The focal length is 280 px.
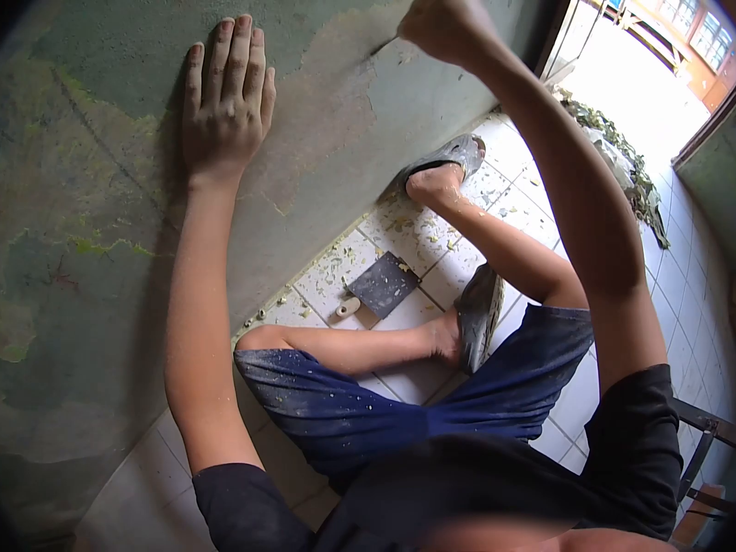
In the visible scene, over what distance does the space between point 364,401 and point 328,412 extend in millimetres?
72

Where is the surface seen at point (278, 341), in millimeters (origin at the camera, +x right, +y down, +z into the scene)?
(-173, 126, 522)

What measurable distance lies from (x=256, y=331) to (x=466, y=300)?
17.40 inches

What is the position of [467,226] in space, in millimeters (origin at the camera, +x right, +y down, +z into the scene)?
(213, -107, 575)

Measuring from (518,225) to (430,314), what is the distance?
14.21 inches

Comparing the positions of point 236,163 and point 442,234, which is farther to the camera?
point 442,234

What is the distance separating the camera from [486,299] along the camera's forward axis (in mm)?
549

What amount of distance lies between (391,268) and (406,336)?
6.96 inches

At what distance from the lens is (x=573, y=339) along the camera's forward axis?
1.310 ft

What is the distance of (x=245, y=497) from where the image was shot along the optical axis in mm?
178

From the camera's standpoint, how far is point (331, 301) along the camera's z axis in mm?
665

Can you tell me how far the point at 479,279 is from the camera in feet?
1.87

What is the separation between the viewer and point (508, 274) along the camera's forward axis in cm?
52.6

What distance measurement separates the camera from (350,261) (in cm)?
68.6

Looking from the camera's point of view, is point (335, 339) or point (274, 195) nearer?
point (274, 195)

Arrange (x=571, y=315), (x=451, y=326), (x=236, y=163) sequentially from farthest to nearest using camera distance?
(x=451, y=326) > (x=571, y=315) > (x=236, y=163)

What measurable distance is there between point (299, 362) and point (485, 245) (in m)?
0.44

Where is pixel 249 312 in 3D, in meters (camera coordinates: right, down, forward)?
(-0.284, 0.086, 0.633)

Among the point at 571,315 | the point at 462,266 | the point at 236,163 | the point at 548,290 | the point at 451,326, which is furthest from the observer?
the point at 462,266

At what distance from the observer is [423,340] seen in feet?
1.88

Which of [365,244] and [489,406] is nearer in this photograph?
[489,406]

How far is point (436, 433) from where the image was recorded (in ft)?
1.39

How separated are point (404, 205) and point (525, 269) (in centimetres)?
35.6
